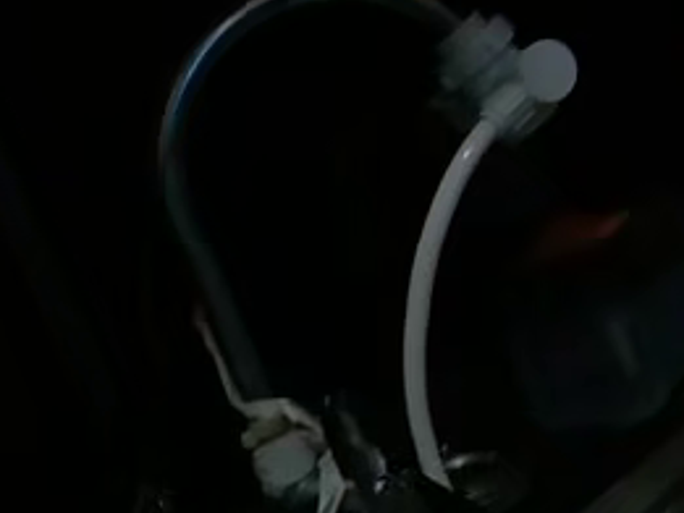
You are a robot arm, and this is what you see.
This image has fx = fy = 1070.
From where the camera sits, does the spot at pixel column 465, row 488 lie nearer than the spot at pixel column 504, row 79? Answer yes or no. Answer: No.
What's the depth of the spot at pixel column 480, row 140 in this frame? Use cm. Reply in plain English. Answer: From the look of it, the spot at pixel column 480, row 140 is 47.0 cm from the camera.
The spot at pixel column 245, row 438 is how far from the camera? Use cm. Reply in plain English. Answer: The depth of the spot at pixel column 245, row 438 is 49.3 cm.
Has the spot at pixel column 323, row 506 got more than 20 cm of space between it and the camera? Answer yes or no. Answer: Yes.
